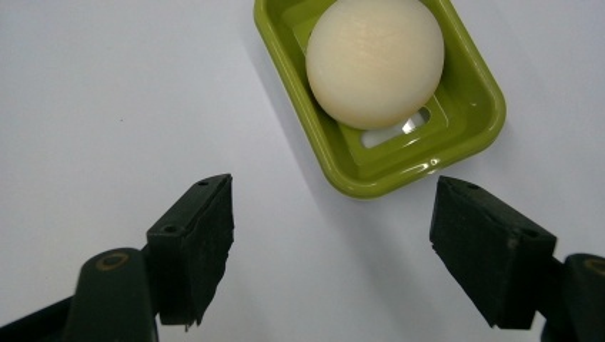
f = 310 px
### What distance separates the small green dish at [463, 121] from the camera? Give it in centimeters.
Approximately 17 cm.

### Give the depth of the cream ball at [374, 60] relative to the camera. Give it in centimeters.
Looks like 14 cm.

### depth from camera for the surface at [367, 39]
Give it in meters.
Depth: 0.14 m.

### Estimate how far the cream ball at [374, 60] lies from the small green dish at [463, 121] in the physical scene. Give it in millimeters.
Straight line: 63 mm.

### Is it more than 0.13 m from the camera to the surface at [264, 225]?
yes

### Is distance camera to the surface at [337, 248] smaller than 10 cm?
no

